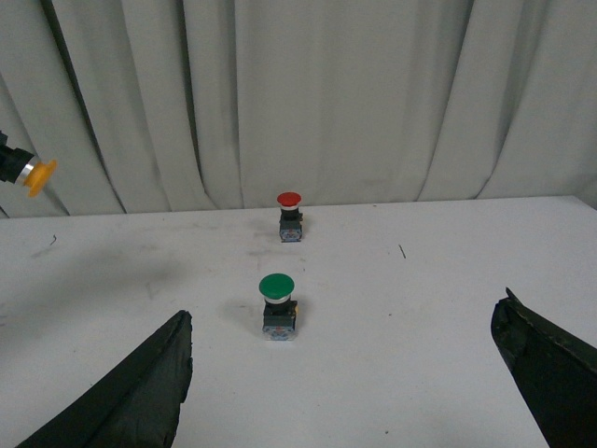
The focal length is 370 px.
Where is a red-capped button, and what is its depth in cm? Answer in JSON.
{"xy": [286, 200], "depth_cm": 58.1}
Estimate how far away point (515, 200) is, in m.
0.715
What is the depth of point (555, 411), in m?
0.080
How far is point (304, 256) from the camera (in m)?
0.579
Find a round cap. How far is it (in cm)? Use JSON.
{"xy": [276, 287], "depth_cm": 40.1}
